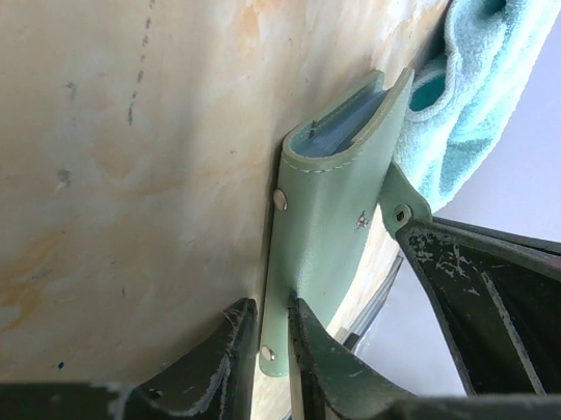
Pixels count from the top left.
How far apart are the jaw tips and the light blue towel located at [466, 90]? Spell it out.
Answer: one hundred fifty-six millimetres
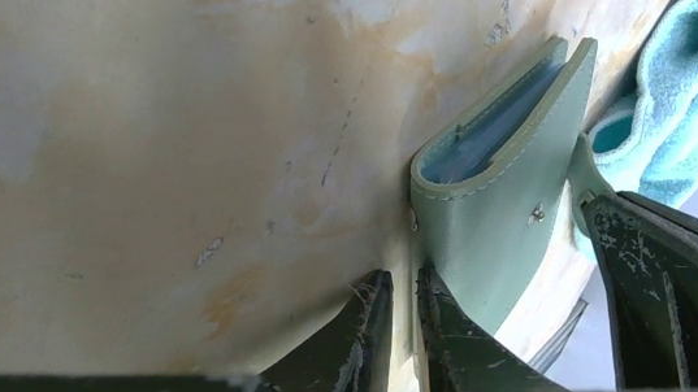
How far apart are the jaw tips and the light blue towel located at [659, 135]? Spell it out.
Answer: one hundred eighty-two millimetres
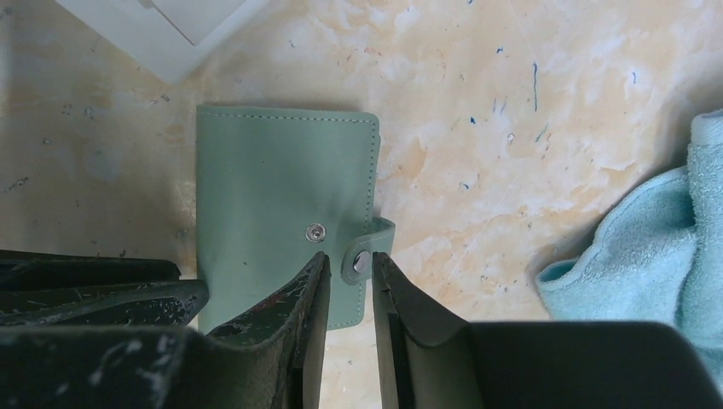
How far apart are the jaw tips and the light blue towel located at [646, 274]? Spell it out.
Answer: one hundred eighty-eight millimetres
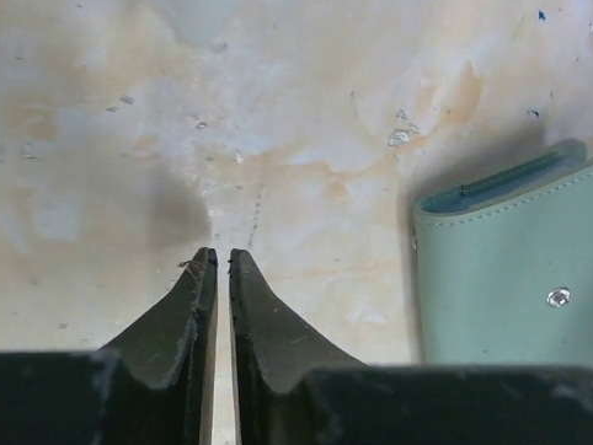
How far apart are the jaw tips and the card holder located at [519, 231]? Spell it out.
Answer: one hundred five millimetres
